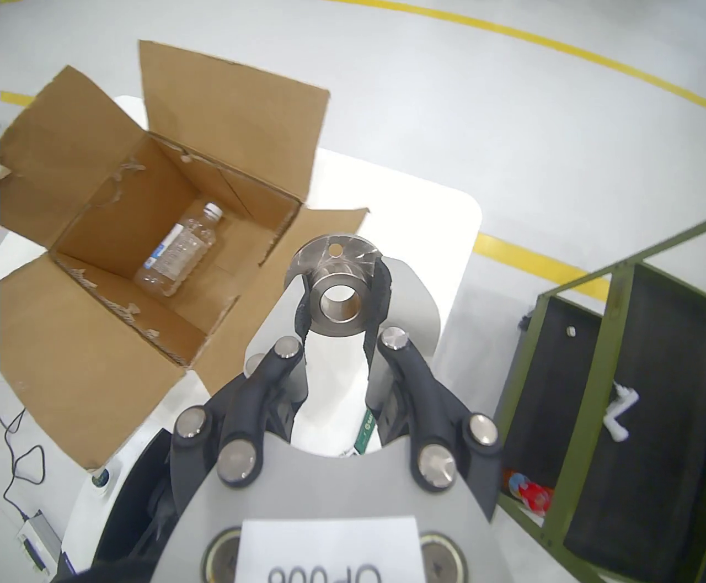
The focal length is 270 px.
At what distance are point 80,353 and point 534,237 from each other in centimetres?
139.8

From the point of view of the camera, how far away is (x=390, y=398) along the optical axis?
0.08 m

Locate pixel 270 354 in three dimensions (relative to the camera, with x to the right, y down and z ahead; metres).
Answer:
(-0.023, 0.023, 0.084)

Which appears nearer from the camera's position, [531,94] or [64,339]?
[64,339]

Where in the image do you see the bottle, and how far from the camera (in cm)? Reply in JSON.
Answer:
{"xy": [179, 249], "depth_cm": 47.0}

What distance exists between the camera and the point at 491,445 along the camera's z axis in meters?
0.06

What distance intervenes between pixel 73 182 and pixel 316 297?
1.508 ft

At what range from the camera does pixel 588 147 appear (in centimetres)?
119.0

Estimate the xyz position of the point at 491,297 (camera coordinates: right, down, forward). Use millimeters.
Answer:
(595, 62, 1027)

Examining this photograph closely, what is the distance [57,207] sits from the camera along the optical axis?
349 millimetres

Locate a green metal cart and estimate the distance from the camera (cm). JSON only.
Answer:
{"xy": [608, 386], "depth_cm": 49.7}

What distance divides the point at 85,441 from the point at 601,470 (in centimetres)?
87.4

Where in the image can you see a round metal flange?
(336,301)

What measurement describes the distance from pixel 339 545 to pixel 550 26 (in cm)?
254.9

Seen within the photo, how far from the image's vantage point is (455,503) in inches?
2.05

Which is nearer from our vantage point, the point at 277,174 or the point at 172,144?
the point at 277,174

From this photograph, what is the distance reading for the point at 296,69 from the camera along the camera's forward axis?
4.868ft

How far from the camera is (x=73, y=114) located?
1.078 feet

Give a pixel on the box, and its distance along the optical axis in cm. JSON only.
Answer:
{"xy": [231, 109], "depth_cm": 30.7}

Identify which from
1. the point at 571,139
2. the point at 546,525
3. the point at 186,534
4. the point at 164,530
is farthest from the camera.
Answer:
the point at 571,139

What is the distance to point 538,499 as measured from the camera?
607 millimetres
